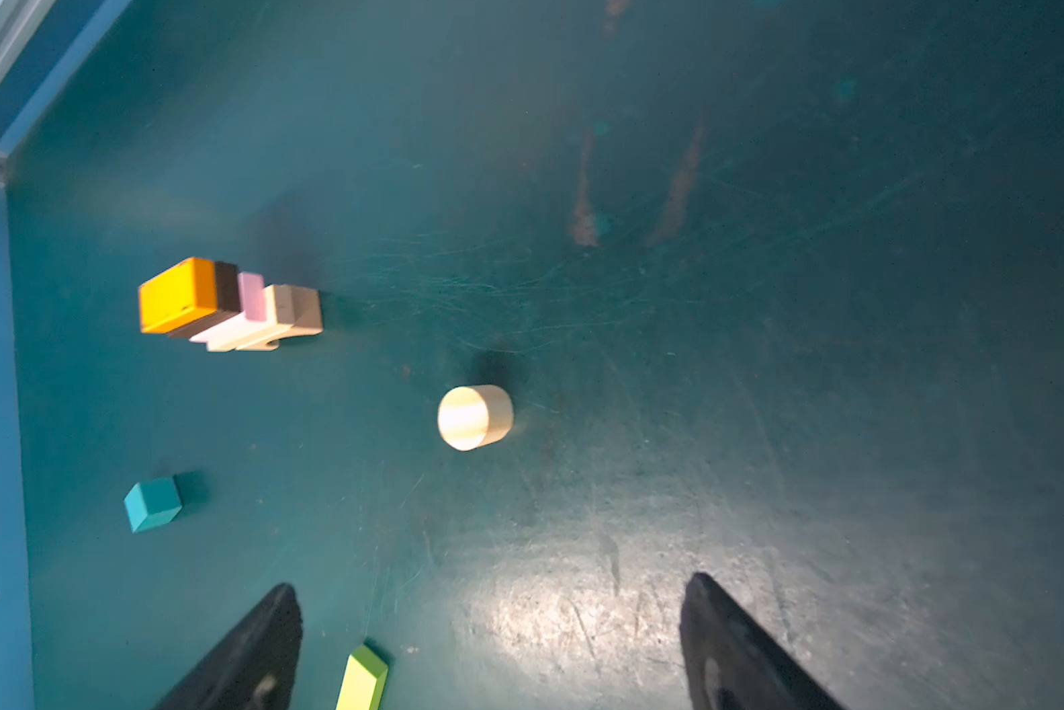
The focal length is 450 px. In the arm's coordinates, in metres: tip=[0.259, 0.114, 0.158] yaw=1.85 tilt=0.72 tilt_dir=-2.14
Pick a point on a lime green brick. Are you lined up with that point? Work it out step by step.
Lime green brick: at (361, 696)
Where the gripper would land if it went straight down: (624, 470)
Gap right in the picture: about -0.165 m
Gap up in the picture: about -0.148 m
Picture right, in the arm's axes = (cos(yaw), sin(yaw)) = (cos(1.85), sin(1.85)) = (-0.276, 0.961)
Picture up, in the arm's axes = (-sin(yaw), cos(yaw)) = (-0.961, -0.276)
Move = gap right * picture right + gap up * picture up = -0.165 * (-0.276, 0.961) + (-0.148) * (-0.961, -0.276) = (0.188, -0.118) m
New position = tip + move = (0.259, 0.114) + (0.188, -0.118) = (0.447, -0.004) m
Distance to move = sqrt(0.188^2 + (-0.118)^2) = 0.222 m
Lined up (within 0.02 m)? 0.222 >= 0.02, so no
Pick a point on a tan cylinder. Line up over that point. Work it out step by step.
Tan cylinder: at (473, 417)
Where the gripper would land if it went straight down: (624, 470)
Gap right in the picture: about -0.067 m
Gap up in the picture: about 0.024 m
Picture right, in the arm's axes = (cos(yaw), sin(yaw)) = (cos(1.85), sin(1.85)) = (-0.276, 0.961)
Picture up, in the arm's axes = (-sin(yaw), cos(yaw)) = (-0.961, -0.276)
Move = gap right * picture right + gap up * picture up = -0.067 * (-0.276, 0.961) + 0.024 * (-0.961, -0.276) = (-0.005, -0.071) m
New position = tip + move = (0.259, 0.114) + (-0.005, -0.071) = (0.254, 0.043) m
Distance to move = sqrt((-0.005)^2 + (-0.071)^2) = 0.071 m
Lined up before moving (within 0.02 m)? 0.071 >= 0.02, so no
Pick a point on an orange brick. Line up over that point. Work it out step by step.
Orange brick: at (176, 296)
Where the gripper would land if it went straight down: (624, 470)
Gap right in the picture: about -0.230 m
Gap up in the picture: about 0.087 m
Picture right, in the arm's axes = (cos(yaw), sin(yaw)) = (cos(1.85), sin(1.85)) = (-0.276, 0.961)
Picture up, in the arm's axes = (-sin(yaw), cos(yaw)) = (-0.961, -0.276)
Move = gap right * picture right + gap up * picture up = -0.230 * (-0.276, 0.961) + 0.087 * (-0.961, -0.276) = (-0.020, -0.245) m
New position = tip + move = (0.259, 0.114) + (-0.020, -0.245) = (0.239, -0.131) m
Distance to move = sqrt((-0.020)^2 + (-0.245)^2) = 0.246 m
Lined up before moving (within 0.02 m)? 0.246 >= 0.02, so no
